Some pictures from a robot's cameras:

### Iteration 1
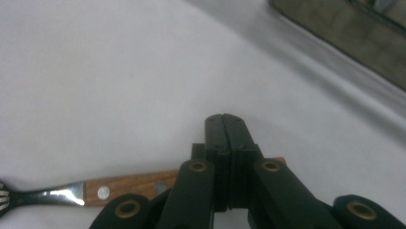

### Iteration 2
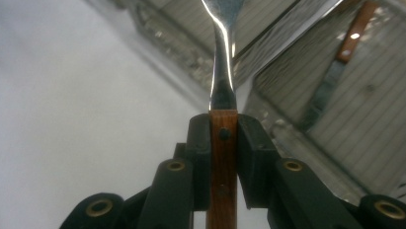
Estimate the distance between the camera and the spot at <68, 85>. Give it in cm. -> 24.7 cm
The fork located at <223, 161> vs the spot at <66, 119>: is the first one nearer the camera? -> Yes
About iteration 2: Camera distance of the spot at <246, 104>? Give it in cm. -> 19.3 cm
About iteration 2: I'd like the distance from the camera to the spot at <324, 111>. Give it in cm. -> 22.7 cm
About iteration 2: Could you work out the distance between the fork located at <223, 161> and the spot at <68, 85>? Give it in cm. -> 23.5 cm
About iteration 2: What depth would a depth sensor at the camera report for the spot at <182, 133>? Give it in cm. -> 22.3 cm
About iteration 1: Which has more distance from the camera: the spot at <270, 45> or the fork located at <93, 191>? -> The spot at <270, 45>
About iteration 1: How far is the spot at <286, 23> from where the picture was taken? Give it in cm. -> 12.8 cm
